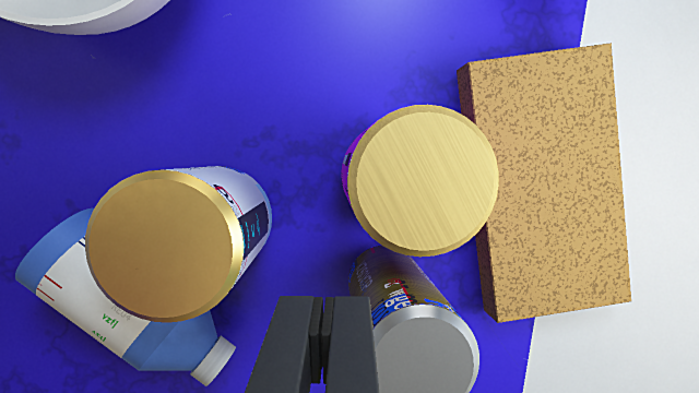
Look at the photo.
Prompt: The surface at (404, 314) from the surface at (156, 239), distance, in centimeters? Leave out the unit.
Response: 11.9

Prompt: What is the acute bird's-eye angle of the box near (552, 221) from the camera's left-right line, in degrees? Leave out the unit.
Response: 82

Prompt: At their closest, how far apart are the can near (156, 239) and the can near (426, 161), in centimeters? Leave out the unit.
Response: 5.4

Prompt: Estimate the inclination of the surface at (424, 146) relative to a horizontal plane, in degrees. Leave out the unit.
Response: 0

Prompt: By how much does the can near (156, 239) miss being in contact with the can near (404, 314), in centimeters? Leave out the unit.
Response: 6.4

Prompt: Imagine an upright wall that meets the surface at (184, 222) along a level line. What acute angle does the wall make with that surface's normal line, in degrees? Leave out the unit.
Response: 0

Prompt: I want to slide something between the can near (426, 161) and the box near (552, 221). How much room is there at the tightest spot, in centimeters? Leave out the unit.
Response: 2.0

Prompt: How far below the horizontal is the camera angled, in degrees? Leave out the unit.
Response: 84

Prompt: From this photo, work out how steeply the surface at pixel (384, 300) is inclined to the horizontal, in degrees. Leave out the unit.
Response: 90

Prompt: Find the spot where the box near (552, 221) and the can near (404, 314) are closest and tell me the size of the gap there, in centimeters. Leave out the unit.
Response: 4.7

